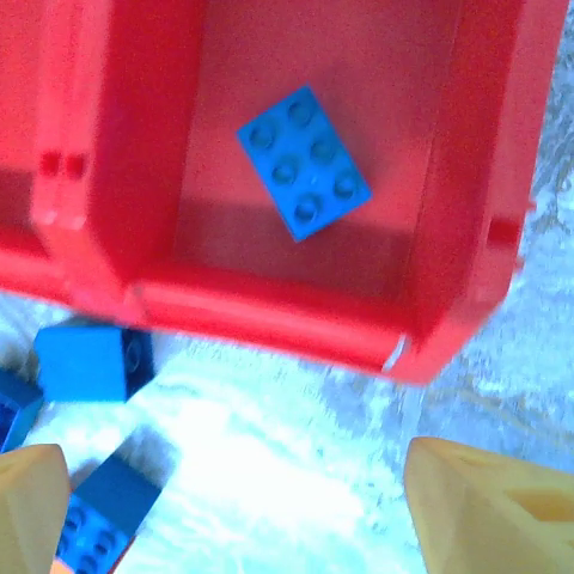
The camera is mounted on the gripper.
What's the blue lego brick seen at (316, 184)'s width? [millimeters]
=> 31 mm
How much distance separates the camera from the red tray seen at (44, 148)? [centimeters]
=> 13 cm
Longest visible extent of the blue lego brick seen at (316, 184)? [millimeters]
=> 48 mm
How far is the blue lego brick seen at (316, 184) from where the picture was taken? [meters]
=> 0.17 m
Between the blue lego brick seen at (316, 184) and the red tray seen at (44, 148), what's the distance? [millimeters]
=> 94 mm
